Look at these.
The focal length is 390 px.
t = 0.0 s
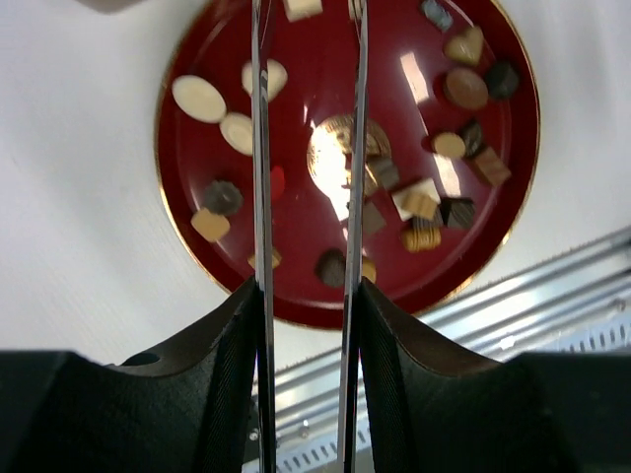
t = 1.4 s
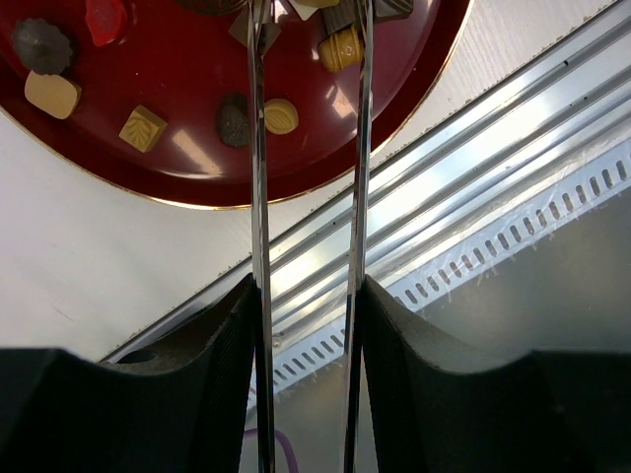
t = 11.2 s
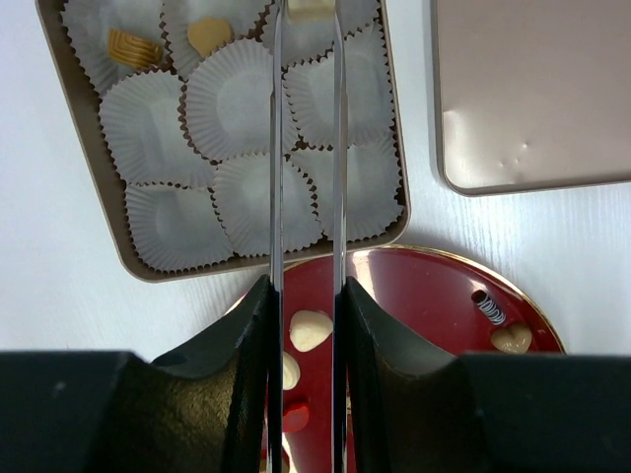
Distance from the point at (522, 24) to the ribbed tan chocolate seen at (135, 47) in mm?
approx. 244 mm

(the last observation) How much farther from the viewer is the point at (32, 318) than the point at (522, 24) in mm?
approx. 76 mm

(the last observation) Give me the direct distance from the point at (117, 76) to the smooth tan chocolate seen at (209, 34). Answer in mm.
approx. 72 mm

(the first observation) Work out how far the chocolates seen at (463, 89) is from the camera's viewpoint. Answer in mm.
approx. 296 mm

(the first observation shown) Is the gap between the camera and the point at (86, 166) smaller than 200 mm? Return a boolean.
false

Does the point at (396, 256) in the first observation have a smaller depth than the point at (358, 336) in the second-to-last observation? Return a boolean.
false

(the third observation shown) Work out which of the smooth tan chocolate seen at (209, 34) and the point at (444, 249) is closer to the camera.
the smooth tan chocolate seen at (209, 34)

